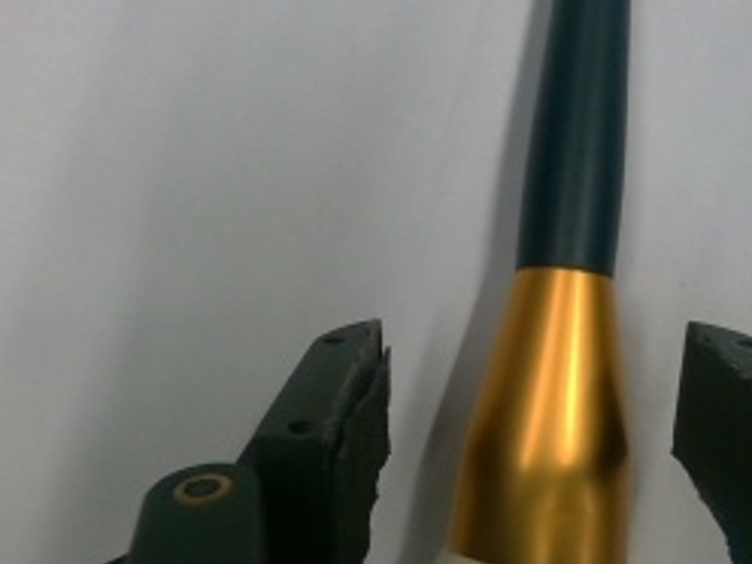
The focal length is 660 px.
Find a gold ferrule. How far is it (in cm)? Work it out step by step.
Position in the image: (544, 474)
Edge pixels: (475, 415), (627, 424)
Apparent span = √((627 - 475)² + (424 - 415)²) = 152 px
Physical span ≈ 2.4 cm
Distance = focal length × physical span / apparent span = 660 × 2.4 / 152 = 10.4 cm
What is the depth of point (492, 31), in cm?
12.6
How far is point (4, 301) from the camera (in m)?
0.125
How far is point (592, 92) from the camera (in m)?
0.111
